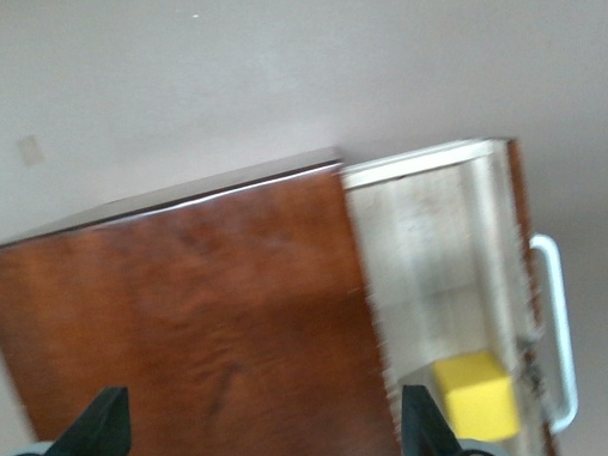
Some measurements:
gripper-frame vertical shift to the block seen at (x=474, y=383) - Down: 0.08 meters.
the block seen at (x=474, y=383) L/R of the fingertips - Right.
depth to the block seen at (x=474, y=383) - 0.36 meters.
